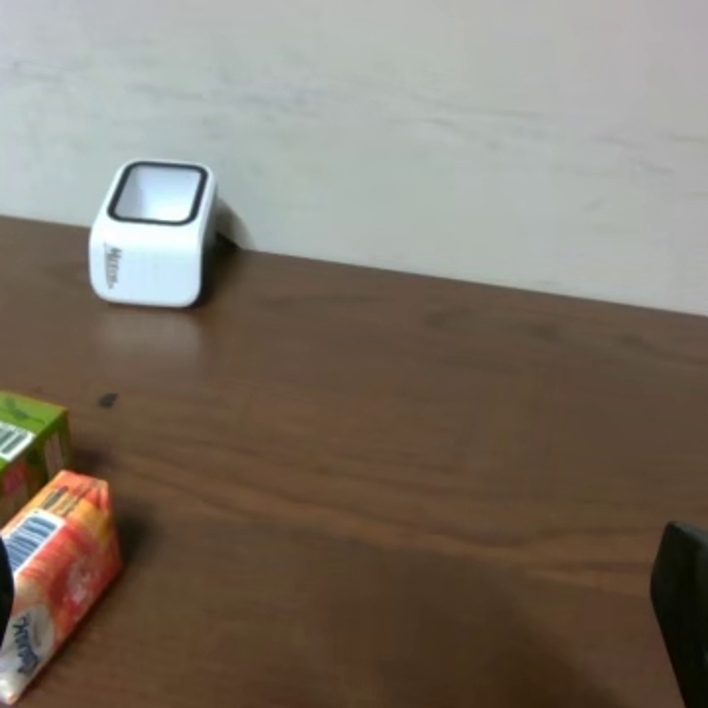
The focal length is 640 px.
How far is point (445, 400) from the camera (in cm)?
42.9
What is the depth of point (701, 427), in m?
0.424
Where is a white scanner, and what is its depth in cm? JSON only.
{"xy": [152, 236], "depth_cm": 48.5}
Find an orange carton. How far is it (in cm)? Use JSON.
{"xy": [59, 537], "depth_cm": 23.9}
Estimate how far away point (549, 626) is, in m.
0.282
